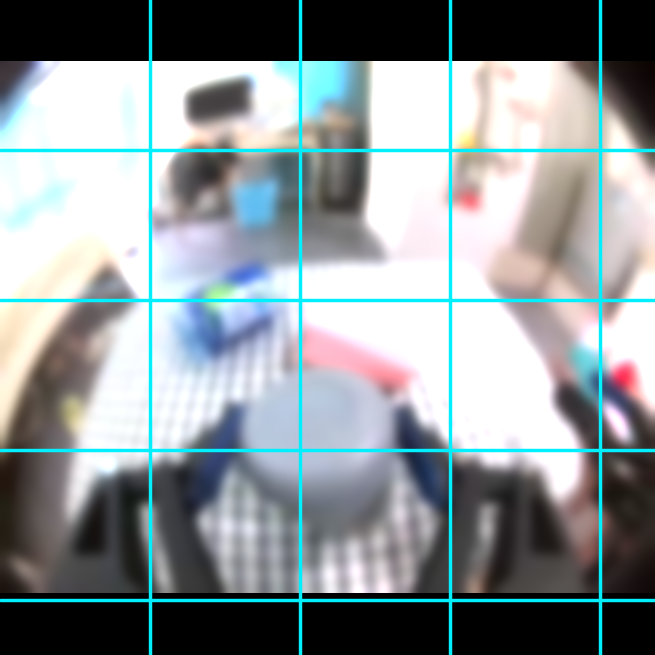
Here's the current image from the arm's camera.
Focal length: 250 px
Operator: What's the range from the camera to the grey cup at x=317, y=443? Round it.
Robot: ~8 cm
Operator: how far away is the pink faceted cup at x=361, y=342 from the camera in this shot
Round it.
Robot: ~20 cm
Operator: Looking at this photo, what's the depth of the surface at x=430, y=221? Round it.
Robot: ~101 cm
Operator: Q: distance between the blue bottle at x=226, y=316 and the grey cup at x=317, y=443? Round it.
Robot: ~18 cm
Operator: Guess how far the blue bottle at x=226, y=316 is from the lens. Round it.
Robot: ~23 cm
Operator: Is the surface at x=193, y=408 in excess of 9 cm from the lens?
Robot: Yep
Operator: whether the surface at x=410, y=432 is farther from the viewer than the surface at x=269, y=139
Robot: Nope
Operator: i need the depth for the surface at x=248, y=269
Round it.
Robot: ~26 cm
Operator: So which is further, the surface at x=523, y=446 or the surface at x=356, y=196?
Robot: The surface at x=356, y=196
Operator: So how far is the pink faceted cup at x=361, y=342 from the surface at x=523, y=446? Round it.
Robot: ~21 cm
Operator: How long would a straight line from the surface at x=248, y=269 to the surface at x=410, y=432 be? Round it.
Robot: ~23 cm
